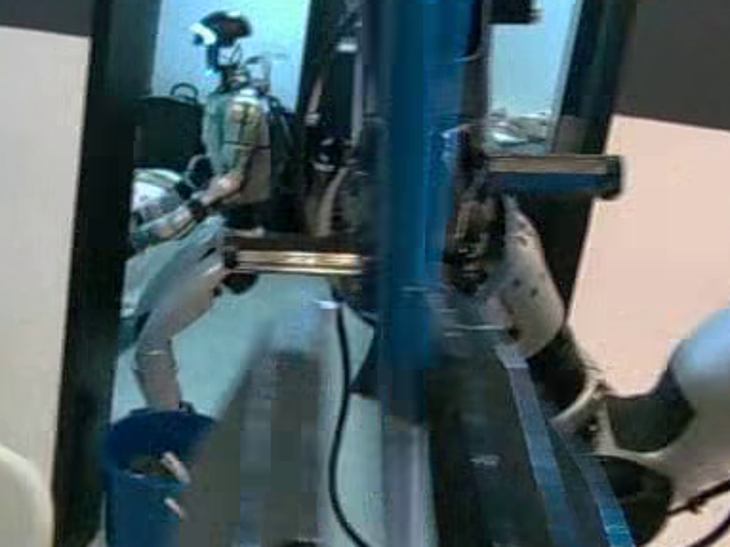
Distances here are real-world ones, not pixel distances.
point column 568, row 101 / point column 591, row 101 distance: 5 centimetres
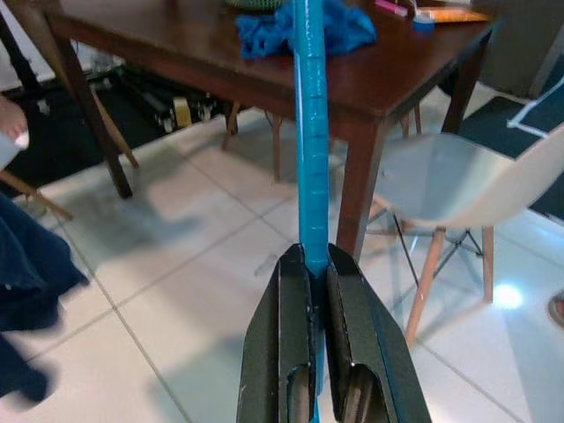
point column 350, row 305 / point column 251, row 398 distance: 3 centimetres
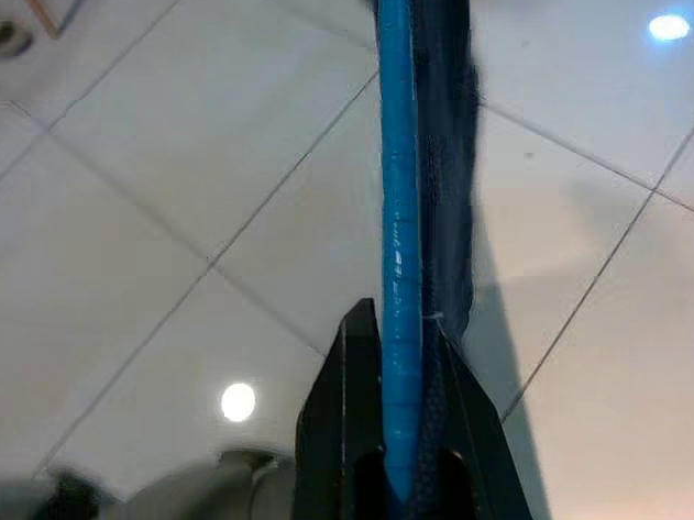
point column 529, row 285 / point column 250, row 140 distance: 59 centimetres
